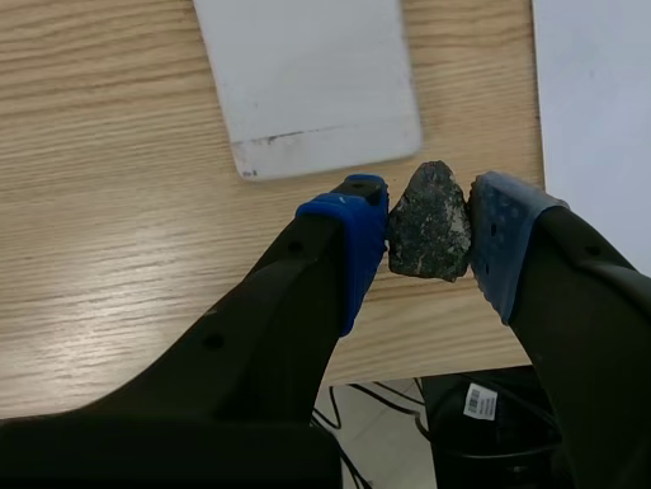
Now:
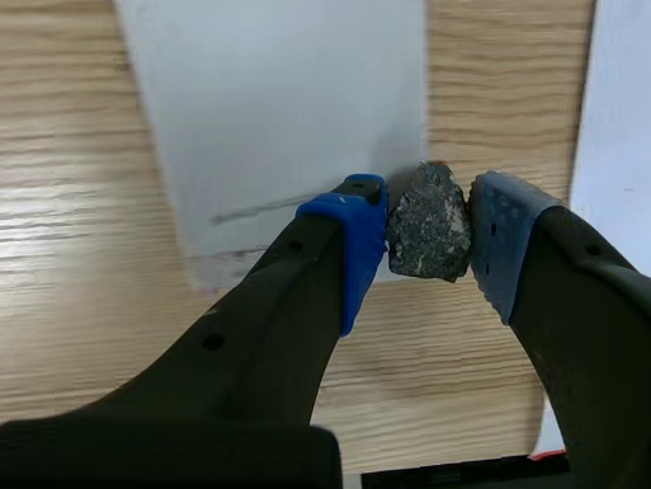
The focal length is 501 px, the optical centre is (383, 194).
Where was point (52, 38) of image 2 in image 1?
out of view
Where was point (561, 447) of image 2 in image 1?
hidden
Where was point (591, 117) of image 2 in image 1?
[546, 12]
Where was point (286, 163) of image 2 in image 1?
[301, 60]
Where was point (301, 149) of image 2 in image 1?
[311, 48]
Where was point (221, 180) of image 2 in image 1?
[256, 78]
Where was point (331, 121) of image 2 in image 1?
[331, 24]
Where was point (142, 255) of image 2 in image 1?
[206, 162]
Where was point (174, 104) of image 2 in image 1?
[220, 21]
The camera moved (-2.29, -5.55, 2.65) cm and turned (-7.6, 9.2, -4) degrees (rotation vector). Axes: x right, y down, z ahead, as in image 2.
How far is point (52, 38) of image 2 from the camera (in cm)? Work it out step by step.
Match in image 1: out of view, so can't triangulate
Estimated depth ~ 10.8 cm
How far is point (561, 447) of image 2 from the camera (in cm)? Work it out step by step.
Match in image 1: hidden, so can't triangulate
Estimated depth ~ 18.6 cm
